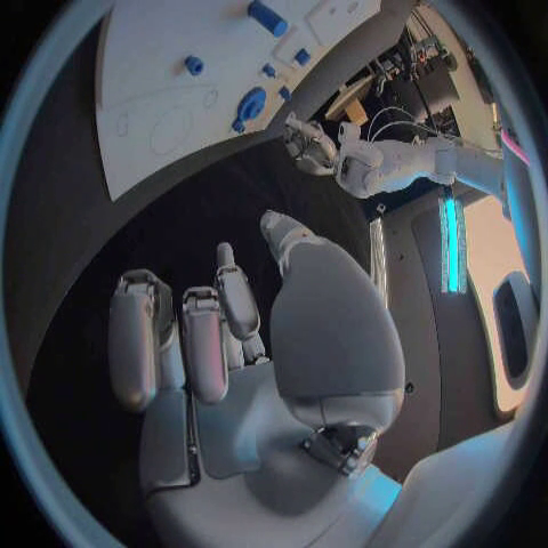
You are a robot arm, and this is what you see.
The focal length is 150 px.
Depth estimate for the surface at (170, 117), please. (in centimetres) About 12.2 cm.
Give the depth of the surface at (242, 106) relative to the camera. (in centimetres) About 20.3 cm.
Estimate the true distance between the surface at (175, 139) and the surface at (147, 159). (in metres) About 0.043 m.
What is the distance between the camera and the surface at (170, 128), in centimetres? About 13.7 cm.
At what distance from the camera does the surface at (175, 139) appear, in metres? About 0.161 m.
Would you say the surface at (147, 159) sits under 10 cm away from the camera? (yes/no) No.
